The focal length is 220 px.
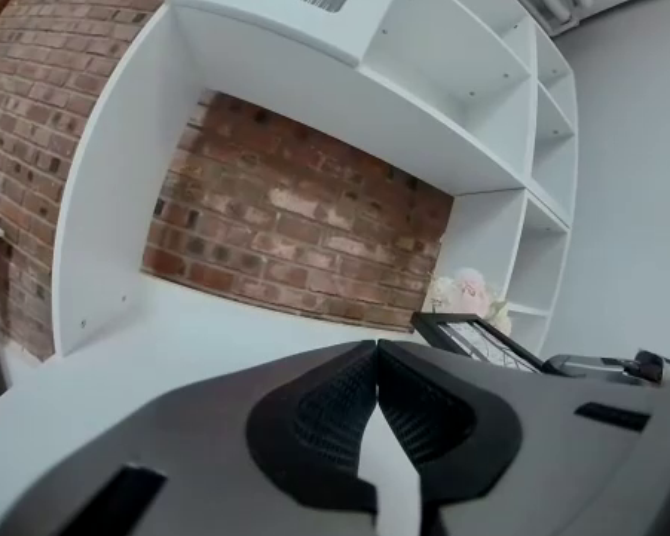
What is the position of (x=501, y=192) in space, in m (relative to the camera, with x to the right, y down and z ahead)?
(0.378, -0.164, 0.406)

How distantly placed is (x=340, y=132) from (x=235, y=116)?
276 millimetres

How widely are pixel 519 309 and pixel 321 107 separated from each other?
0.594 metres

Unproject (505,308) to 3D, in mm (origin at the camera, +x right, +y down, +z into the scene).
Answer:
(294, 82, 329)

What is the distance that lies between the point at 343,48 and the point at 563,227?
677mm

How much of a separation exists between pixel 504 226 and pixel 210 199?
0.677 metres

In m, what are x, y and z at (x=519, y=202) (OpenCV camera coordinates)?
(0.384, -0.126, 0.360)

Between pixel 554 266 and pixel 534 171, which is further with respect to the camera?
pixel 534 171

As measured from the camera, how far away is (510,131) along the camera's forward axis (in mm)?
369

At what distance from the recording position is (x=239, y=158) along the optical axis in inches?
19.38

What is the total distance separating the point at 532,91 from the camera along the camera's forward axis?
30.6 centimetres

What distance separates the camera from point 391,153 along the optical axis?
0.451 m

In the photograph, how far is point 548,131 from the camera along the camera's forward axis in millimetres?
433

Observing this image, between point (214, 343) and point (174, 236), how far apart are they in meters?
0.268

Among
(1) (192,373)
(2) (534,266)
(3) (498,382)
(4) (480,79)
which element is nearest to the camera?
(3) (498,382)

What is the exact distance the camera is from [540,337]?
0.470 meters

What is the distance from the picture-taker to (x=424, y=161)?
0.428 meters

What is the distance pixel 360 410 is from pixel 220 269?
0.530 m

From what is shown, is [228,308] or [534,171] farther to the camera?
[534,171]

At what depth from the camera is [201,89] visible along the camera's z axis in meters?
0.367

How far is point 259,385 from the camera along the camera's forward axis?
0.247 feet

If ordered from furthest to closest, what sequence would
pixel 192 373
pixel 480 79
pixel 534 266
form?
1. pixel 534 266
2. pixel 480 79
3. pixel 192 373

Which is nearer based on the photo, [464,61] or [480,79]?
[464,61]
